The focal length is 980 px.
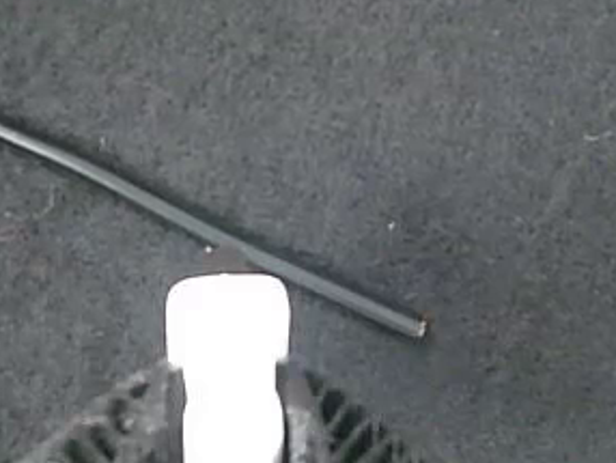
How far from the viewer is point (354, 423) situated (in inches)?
4.75

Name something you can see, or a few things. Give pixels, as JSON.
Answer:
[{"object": "black cord", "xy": [48, 158]}]

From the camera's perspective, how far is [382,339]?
174 mm

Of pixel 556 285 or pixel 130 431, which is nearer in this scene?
pixel 130 431

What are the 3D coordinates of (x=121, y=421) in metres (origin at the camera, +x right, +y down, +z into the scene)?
(-0.022, 0.023, 0.115)

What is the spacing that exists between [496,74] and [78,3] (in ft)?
0.238

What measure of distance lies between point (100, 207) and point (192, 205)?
0.63 inches

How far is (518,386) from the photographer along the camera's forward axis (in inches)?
6.92

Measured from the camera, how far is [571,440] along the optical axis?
0.177 metres

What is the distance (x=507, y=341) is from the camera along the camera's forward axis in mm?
175

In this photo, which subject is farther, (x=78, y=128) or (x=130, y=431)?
(x=78, y=128)

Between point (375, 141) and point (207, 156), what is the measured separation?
0.096ft

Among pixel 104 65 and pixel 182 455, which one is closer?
pixel 182 455

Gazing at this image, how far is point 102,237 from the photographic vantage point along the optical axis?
16.9 centimetres

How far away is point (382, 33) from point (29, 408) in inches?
3.53

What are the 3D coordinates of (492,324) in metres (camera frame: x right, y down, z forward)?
(0.033, 0.017, 0.175)

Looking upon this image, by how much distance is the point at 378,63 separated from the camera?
17.0 centimetres

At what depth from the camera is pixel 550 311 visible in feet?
0.574
